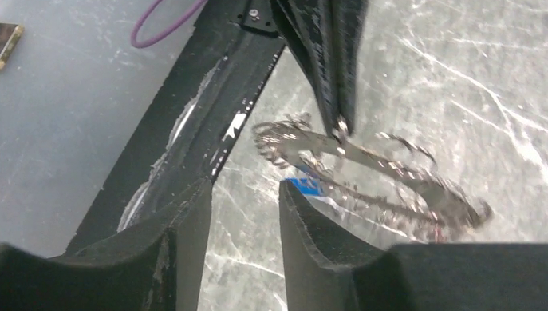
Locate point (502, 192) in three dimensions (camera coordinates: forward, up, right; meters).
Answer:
(0.314, -0.032, 0.200)

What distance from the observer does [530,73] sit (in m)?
0.344

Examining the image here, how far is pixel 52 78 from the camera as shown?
45.4cm

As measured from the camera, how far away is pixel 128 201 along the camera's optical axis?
0.371 meters

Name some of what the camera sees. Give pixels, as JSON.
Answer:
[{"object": "keyring", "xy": [358, 164]}, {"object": "blue key", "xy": [302, 185]}]

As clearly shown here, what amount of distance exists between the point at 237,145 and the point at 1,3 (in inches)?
19.51

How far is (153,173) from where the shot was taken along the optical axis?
0.376 metres

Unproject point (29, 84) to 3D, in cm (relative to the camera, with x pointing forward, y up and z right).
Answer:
(46.0, 9.9, -34.3)

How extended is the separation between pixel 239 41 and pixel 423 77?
21.1 cm

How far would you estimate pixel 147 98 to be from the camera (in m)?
0.411

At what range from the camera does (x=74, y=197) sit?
385 millimetres

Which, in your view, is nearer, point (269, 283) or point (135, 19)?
point (269, 283)

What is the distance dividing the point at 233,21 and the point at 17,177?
33.0 cm

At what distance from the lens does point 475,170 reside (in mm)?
324

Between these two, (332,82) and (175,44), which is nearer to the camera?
(332,82)

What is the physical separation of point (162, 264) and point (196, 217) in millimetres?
40

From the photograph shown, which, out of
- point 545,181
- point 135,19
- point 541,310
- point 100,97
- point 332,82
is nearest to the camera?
point 541,310

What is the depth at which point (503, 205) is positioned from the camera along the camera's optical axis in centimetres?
31.0
